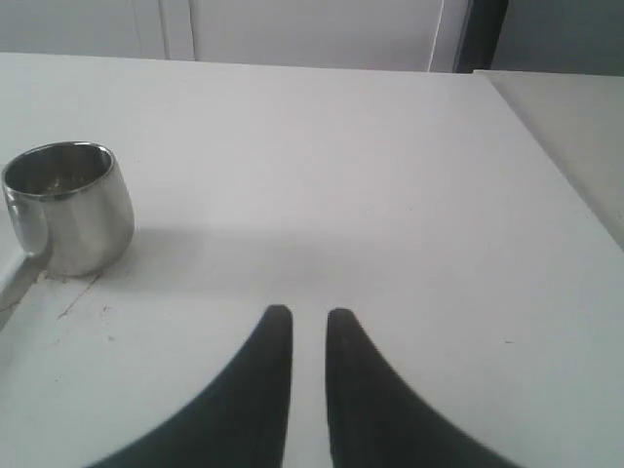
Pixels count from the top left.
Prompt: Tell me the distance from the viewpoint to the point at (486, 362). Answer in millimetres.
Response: 315 mm

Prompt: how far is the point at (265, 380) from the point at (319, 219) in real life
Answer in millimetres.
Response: 354 mm

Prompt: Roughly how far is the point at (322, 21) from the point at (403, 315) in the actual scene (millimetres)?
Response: 683 mm

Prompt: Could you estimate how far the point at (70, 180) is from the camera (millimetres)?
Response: 355 mm

